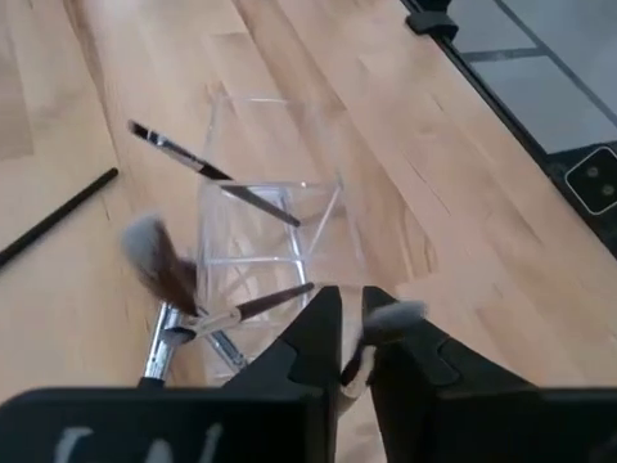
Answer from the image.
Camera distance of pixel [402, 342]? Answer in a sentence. The camera's distance to pixel [402, 342] comes out to 7.3cm.
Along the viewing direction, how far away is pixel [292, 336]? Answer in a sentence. Seen from the camera, pixel [292, 336] lies at a depth of 7.6cm.
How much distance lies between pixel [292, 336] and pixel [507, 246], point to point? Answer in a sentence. Measured in 3D, the distance from pixel [292, 336] to pixel [507, 246] is 28.4cm.
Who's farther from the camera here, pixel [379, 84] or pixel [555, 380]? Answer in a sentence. As for pixel [379, 84] and pixel [555, 380], the farther away is pixel [379, 84].
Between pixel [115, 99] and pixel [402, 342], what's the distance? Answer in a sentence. The real-world distance between pixel [115, 99] and pixel [402, 342] is approximately 30.8cm.
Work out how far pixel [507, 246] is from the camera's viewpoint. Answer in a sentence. Looking through the camera, pixel [507, 246] is about 31.4cm away.
